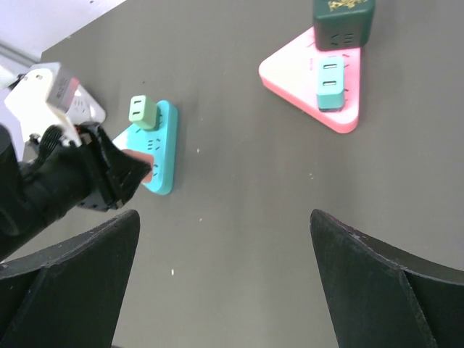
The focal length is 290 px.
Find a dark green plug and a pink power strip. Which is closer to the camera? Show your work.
Dark green plug: pixel (342, 21), depth: about 27.8 cm
Pink power strip: pixel (288, 72), depth: about 33.7 cm
Comparison: 27.8 < 33.7
Closer: dark green plug
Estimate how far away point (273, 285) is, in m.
0.34
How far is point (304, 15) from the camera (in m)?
0.39
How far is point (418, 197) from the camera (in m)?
0.28
